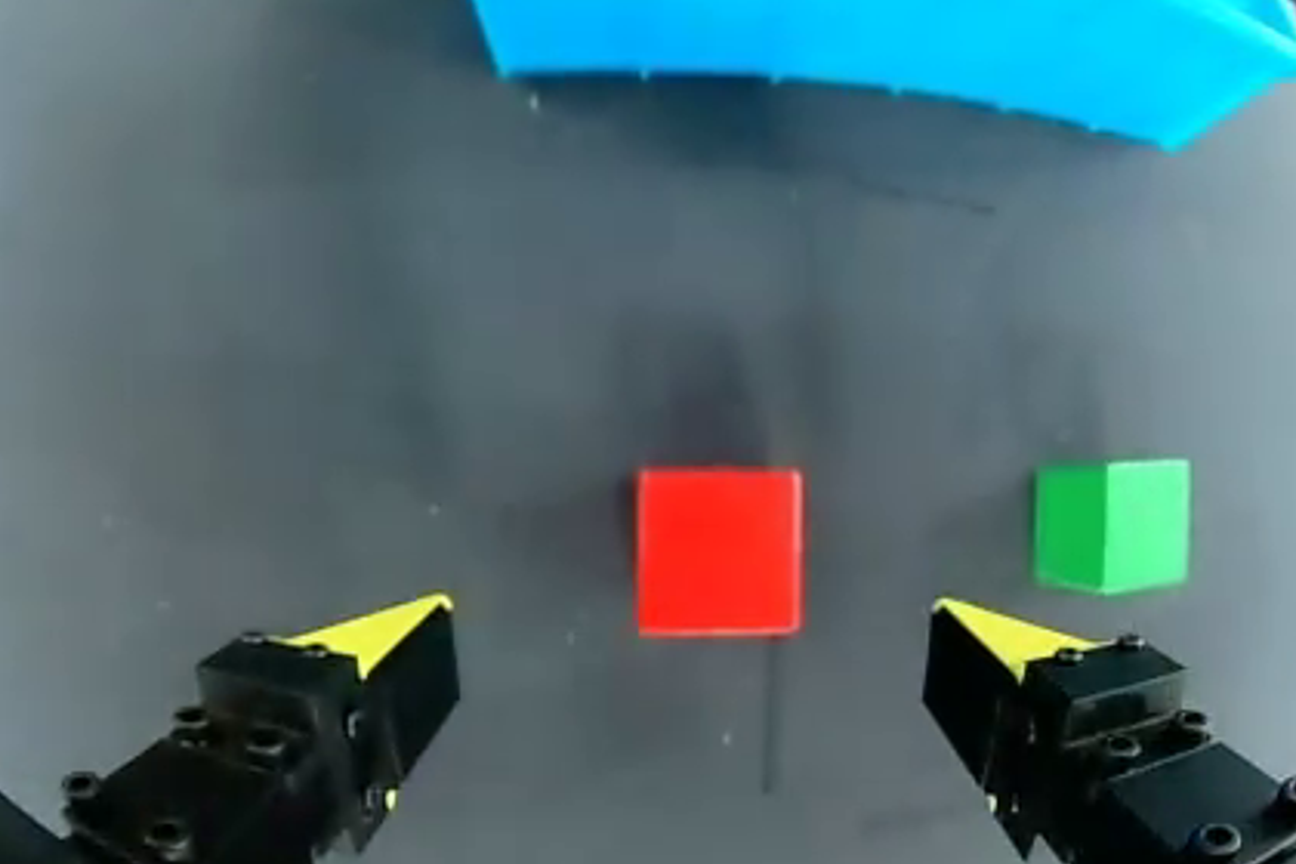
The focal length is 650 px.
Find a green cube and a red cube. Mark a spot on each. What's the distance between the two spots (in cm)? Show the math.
Green cube: at (1118, 526), depth ≈ 11.9 cm
Red cube: at (723, 550), depth ≈ 11.2 cm
Difference in the image plane ≈ 8.9 cm
Depth difference = 11.9 - 11.2 = 0.7 cm
Straight-line distance = √(difference in the image plane² + depth difference²) = √(8.9² + 0.7²) = 8.9 cm
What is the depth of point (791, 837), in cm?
12.9
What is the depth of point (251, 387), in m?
0.135
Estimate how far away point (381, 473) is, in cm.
13.6
